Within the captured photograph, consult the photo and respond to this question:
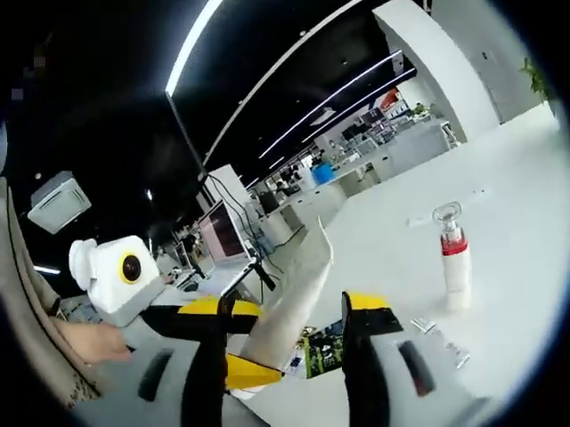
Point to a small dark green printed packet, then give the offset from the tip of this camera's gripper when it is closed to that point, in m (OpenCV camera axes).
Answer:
(322, 351), offset (0.060, 0.199, 0.139)

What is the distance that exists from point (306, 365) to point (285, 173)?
17.422 ft

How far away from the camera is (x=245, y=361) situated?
9.1cm

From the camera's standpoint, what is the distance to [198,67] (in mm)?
1571

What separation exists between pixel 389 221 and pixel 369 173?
3.81m

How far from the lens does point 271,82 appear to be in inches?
106.96

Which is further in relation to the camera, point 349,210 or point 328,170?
point 328,170

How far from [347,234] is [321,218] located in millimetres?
2322

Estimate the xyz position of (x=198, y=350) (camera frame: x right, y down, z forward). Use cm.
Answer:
(-3.2, 5.2, 5.1)

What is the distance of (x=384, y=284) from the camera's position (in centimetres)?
33.8

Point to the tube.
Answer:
[289, 307]

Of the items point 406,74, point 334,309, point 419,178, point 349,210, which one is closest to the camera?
point 334,309

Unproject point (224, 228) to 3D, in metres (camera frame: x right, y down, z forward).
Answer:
(-0.220, 0.059, 0.679)

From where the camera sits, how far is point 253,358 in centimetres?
9.3

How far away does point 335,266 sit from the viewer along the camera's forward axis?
0.54 m

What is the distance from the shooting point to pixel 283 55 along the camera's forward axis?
6.509ft

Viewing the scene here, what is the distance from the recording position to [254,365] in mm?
89

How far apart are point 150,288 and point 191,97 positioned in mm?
2757

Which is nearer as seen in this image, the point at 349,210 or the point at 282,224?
the point at 349,210
